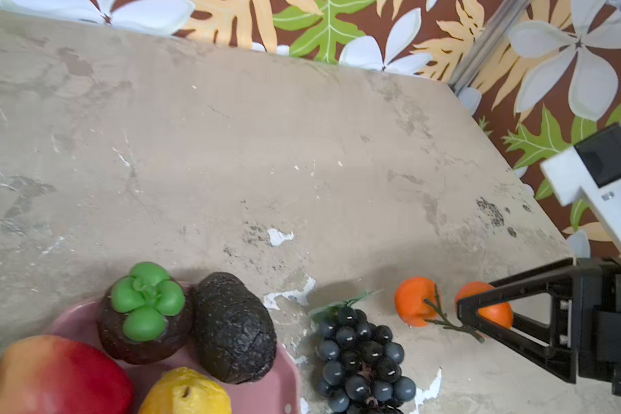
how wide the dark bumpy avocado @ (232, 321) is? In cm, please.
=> In reality, the dark bumpy avocado @ (232, 321) is 5.3 cm wide.
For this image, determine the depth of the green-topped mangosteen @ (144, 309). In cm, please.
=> The green-topped mangosteen @ (144, 309) has a depth from the camera of 21.3 cm.
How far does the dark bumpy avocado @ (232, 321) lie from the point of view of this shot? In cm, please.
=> In this image, the depth of the dark bumpy avocado @ (232, 321) is roughly 23.2 cm.
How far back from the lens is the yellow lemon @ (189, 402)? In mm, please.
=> The camera is separated from the yellow lemon @ (189, 402) by 194 mm.
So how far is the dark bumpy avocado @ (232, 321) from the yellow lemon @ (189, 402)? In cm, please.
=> distance from the dark bumpy avocado @ (232, 321) to the yellow lemon @ (189, 402) is roughly 5.5 cm
